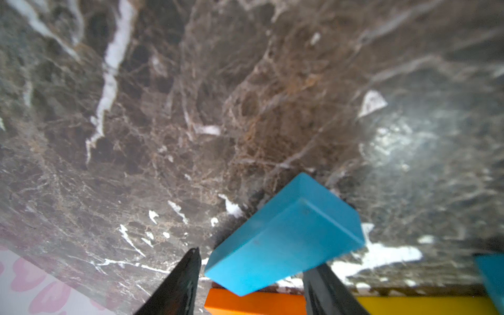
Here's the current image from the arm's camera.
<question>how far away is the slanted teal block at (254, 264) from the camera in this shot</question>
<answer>around 86 mm</answer>
